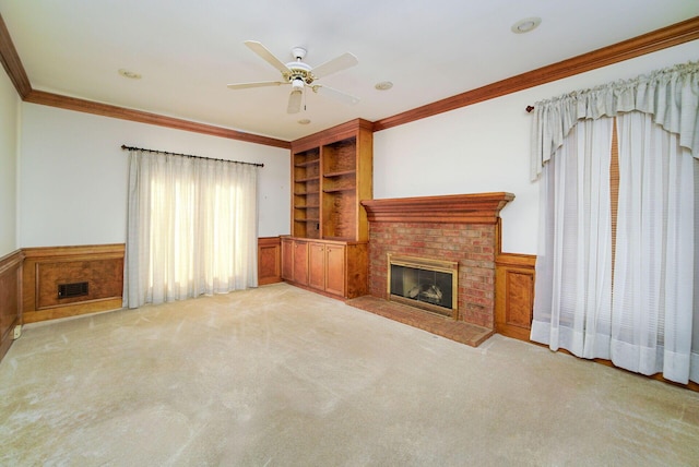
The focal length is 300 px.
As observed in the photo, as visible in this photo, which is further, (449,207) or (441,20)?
(449,207)

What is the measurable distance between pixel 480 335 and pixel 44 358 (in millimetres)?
4230

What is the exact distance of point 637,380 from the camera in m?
2.49

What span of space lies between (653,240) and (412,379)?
2.27m

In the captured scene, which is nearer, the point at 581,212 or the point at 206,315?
the point at 581,212

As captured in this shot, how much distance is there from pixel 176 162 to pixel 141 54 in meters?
2.02

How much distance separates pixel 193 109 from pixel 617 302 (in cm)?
533

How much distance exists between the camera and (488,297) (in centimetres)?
348

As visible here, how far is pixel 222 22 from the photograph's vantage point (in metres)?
2.35

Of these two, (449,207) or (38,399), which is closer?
(38,399)

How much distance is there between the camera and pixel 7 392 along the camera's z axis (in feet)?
7.41

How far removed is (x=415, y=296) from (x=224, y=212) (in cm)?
340

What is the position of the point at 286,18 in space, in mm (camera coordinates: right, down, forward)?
(-472, -1622, 2291)

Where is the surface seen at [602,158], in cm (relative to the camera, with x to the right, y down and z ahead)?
(228, -67, 274)

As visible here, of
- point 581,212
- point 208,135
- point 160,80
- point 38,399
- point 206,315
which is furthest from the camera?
point 208,135

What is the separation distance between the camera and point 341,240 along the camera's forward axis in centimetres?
486

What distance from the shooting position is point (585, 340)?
280 cm

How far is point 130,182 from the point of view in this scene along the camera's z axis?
14.0ft

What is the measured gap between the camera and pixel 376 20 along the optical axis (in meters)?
2.32

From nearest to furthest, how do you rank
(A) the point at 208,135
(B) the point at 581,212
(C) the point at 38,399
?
(C) the point at 38,399 < (B) the point at 581,212 < (A) the point at 208,135

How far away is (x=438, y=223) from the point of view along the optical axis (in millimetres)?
3932

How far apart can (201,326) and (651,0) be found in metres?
4.94

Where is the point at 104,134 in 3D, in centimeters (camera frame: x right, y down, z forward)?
(-332, -134, 413)
